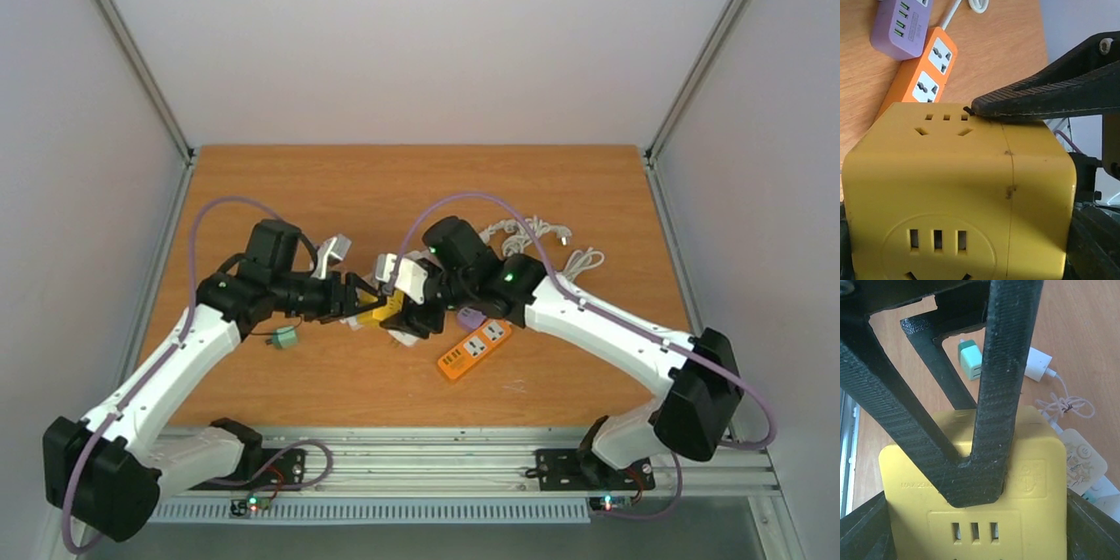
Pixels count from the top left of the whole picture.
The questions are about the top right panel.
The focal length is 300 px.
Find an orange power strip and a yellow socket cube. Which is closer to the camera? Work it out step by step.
Orange power strip: at (924, 72), depth: about 33.3 cm
Yellow socket cube: at (958, 183), depth: about 7.1 cm
Depths: 7.1 < 33.3
Closer to the camera: yellow socket cube
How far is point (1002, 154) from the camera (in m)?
0.07
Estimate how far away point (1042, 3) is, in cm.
70.3
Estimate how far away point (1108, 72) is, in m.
0.09
